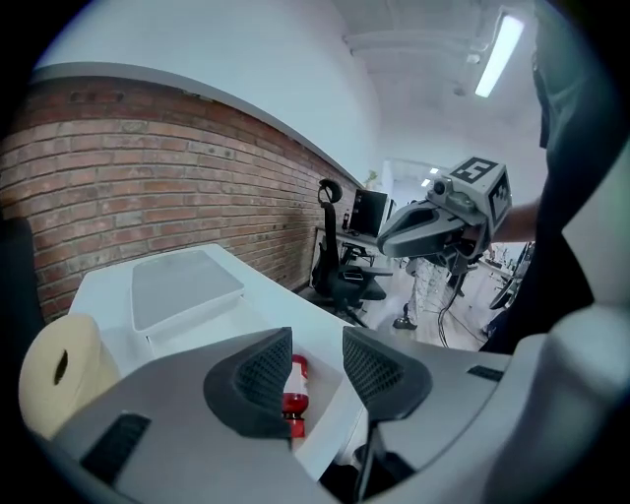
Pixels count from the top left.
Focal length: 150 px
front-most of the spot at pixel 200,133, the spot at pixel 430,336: the spot at pixel 200,133
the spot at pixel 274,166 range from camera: 0.89 m
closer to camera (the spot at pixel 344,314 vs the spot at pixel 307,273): the spot at pixel 344,314
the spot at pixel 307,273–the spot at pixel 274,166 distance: 1.20 m
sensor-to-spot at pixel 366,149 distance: 1.93 m
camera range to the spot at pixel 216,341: 0.21 m
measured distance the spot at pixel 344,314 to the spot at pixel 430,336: 1.08 m
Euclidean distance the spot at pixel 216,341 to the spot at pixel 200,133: 0.81 m
